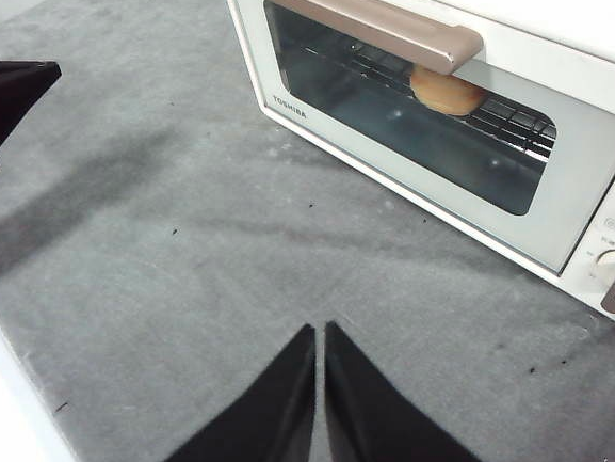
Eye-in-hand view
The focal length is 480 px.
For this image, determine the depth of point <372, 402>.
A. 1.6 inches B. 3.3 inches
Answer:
B
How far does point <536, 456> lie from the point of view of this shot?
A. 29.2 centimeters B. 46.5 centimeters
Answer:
A
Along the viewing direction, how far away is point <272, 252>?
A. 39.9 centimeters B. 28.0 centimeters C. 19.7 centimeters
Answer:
A
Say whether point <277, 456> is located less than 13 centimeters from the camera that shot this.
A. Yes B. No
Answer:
A
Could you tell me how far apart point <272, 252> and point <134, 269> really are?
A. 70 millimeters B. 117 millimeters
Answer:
B
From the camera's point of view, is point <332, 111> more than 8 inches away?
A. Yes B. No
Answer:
A
